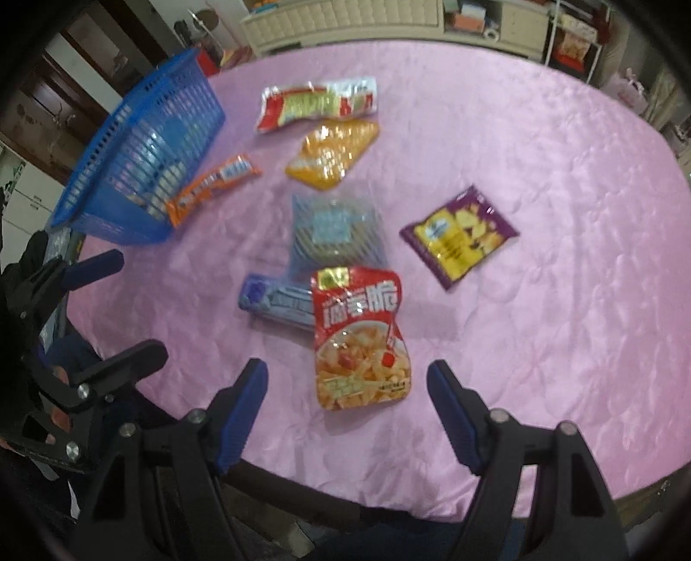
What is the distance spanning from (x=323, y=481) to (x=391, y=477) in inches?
1.93

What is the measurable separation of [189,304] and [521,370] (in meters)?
0.278

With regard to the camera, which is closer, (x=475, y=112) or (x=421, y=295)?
(x=421, y=295)

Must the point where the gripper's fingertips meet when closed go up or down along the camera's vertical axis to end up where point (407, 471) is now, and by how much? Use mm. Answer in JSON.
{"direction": "down", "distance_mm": 84}

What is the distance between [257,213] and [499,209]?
0.675 ft

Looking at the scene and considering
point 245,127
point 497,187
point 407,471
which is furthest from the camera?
point 245,127

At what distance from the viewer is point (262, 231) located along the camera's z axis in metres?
0.215

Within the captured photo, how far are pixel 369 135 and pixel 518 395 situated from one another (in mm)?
249

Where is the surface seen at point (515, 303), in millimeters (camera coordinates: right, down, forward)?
(117, 7, 158)

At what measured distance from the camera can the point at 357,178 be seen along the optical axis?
0.680 feet

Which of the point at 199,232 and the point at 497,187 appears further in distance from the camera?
the point at 199,232

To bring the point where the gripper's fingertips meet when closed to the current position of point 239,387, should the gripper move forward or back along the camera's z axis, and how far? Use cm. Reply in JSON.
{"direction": "back", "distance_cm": 4.0}

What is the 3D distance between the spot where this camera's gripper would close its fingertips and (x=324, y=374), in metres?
0.029

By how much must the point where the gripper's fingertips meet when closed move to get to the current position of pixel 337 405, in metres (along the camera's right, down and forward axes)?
(-0.007, 0.031, 0.018)

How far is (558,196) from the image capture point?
0.164m

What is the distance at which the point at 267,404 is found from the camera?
178 mm

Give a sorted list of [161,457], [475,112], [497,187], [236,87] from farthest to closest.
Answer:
[236,87] → [475,112] → [497,187] → [161,457]

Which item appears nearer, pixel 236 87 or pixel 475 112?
pixel 475 112

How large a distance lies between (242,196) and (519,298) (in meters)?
0.255

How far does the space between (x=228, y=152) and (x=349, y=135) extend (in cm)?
15.0

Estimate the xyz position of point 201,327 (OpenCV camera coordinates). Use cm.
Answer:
(-12.9, 3.0, 20.6)

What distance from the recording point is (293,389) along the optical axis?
0.580 ft

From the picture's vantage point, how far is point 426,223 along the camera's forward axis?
0.182m

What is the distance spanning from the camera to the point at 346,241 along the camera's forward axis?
7.01 inches

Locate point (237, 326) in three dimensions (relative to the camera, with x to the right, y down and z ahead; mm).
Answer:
(-88, 26, 198)

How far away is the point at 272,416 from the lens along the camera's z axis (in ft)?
0.573

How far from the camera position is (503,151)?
0.185 meters
